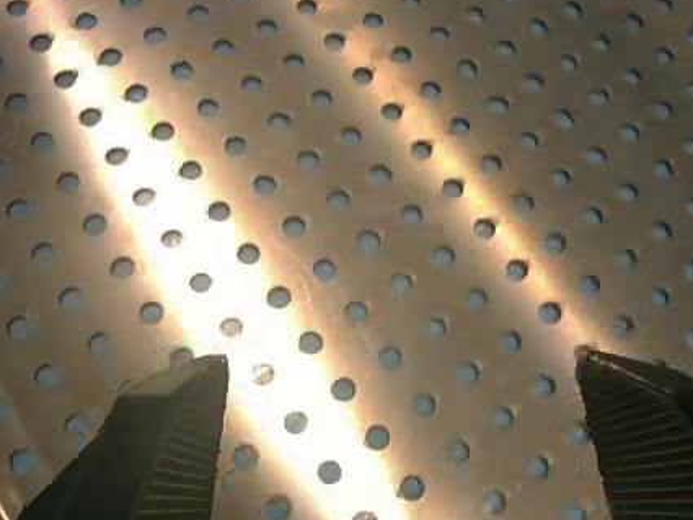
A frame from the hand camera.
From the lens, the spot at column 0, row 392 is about 166 mm away.
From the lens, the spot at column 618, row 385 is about 92 mm away.
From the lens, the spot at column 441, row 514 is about 170 mm away.
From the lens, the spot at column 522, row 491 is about 176 mm away.
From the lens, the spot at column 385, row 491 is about 171 mm away.
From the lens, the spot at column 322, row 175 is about 200 mm away.
